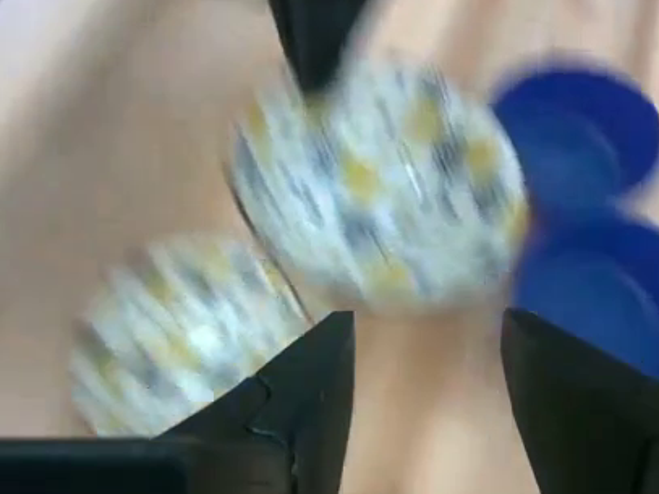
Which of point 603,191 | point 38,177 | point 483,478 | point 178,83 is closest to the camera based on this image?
point 483,478

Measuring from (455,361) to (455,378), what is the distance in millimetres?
10

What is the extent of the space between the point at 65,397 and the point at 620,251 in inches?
14.05

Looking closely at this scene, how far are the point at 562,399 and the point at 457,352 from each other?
0.257 m

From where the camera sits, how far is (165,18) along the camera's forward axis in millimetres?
459

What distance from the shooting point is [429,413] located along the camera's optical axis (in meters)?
0.311

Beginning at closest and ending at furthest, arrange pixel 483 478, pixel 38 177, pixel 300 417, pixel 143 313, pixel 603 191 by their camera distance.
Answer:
pixel 300 417
pixel 483 478
pixel 143 313
pixel 603 191
pixel 38 177

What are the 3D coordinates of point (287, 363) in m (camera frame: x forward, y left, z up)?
(0.080, 0.006, -0.017)

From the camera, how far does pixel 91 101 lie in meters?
0.428

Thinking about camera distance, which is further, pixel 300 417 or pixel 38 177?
pixel 38 177

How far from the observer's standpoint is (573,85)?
1.182 ft

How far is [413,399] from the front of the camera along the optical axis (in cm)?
31.5

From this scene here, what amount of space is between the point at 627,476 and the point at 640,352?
0.298 metres

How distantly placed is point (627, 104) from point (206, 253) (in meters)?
0.298

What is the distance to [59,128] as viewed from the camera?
0.418 m

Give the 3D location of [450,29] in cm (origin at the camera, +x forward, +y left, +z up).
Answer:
(43.5, -10.4, 18.5)

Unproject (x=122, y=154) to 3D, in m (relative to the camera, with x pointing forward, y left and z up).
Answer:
(0.405, 0.152, 0.068)

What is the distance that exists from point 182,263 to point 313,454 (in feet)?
0.839

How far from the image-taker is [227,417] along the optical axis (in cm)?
6.4

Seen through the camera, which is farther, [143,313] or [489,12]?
[489,12]

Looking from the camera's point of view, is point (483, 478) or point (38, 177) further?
point (38, 177)

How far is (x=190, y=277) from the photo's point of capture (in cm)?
31.8

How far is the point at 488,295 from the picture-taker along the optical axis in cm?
33.7
